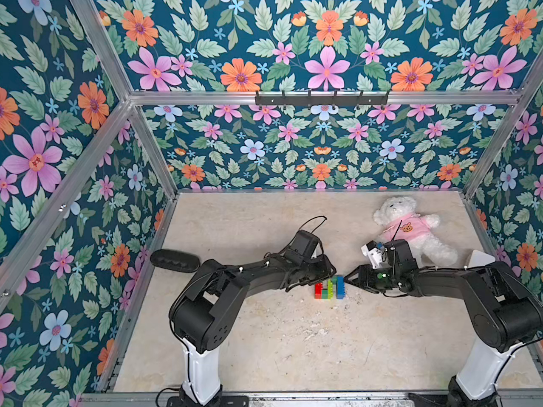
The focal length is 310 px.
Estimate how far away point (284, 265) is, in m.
0.708
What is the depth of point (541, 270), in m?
0.902
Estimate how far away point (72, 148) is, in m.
0.756
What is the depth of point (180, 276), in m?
0.989
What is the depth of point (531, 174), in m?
0.937
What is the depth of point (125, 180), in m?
0.979
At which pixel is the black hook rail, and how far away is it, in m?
(260, 100), 0.929 m
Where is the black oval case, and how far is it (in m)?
(179, 261), 0.985 m
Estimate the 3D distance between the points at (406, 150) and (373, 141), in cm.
12.8
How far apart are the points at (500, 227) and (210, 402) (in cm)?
103.4
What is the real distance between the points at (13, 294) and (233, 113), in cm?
71.4
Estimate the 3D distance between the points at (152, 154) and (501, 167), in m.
1.216
